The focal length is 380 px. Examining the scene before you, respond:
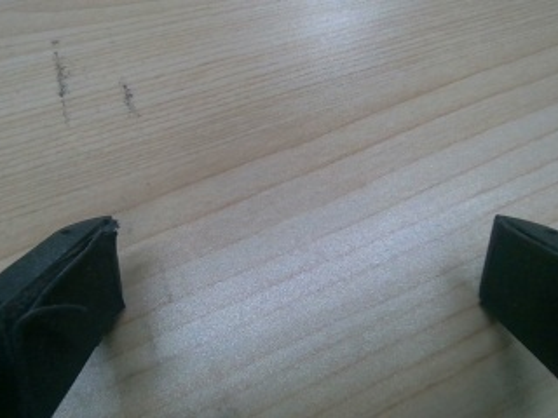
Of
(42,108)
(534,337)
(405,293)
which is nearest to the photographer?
(534,337)

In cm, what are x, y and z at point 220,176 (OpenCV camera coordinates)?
(-1.8, -1.0, 11.4)

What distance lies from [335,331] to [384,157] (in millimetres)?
56

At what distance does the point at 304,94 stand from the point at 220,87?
2.9 centimetres

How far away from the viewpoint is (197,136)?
12.0 centimetres

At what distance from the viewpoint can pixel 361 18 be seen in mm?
148

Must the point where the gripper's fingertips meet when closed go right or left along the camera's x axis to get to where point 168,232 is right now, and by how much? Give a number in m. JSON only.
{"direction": "left", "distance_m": 0.035}

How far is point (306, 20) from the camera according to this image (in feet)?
0.480

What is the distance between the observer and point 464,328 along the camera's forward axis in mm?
98

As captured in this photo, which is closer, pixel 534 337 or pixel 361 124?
pixel 534 337

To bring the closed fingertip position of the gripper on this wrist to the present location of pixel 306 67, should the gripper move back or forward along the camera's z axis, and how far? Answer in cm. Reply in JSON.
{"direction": "forward", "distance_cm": 2.2}

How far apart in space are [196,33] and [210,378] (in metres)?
0.120

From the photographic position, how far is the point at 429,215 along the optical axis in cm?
11.2

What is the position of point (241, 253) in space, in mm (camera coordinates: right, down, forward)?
(-10, 12, 104)

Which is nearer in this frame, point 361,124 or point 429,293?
point 429,293

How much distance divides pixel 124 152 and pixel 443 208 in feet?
0.322

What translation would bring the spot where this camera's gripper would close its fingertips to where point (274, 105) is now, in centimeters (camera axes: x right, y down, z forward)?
(-0.5, -4.2, 1.3)

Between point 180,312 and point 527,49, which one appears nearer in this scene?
point 180,312

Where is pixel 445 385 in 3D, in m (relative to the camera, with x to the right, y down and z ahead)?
(0.040, 0.042, 0.092)

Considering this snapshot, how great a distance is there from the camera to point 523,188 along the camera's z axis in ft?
0.383

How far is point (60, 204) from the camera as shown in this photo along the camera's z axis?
0.108 m

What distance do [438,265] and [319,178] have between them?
41 mm

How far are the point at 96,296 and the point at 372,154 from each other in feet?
0.287

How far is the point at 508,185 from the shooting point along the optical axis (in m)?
0.117

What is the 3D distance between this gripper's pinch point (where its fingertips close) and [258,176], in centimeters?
2.0

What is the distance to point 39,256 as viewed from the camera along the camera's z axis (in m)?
0.067

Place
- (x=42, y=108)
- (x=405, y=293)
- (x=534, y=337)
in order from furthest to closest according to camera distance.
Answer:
(x=42, y=108), (x=405, y=293), (x=534, y=337)
